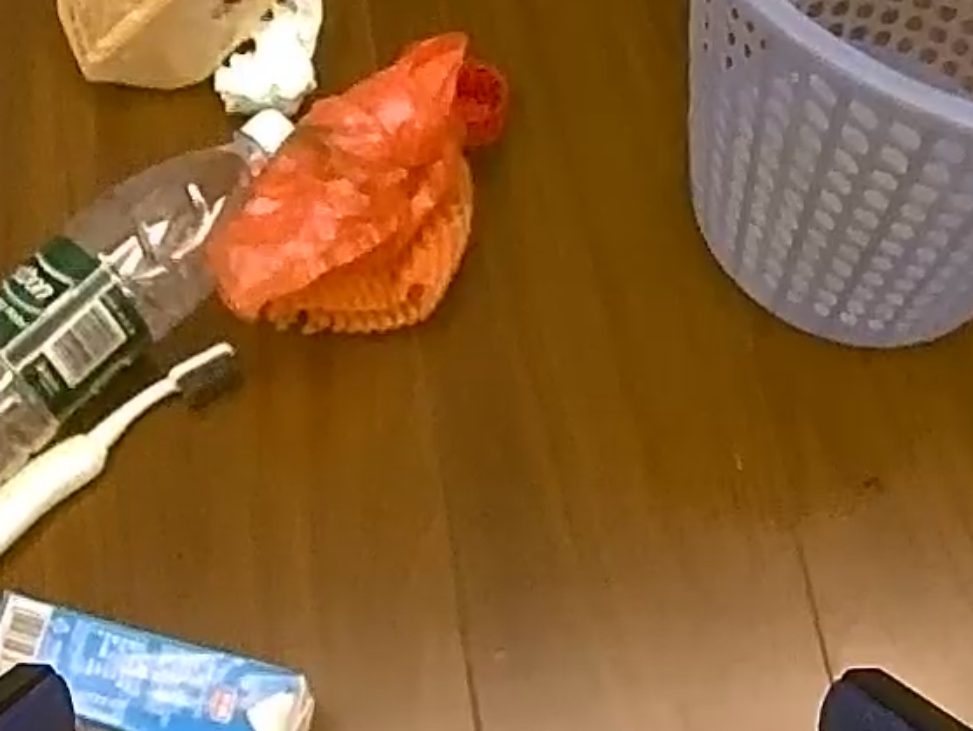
The orange plastic bag at (x=346, y=231) has a depth from the camera of 53.3 centimetres.
The real-world width of the orange plastic bag at (x=346, y=231) is close to 9.1 centimetres.
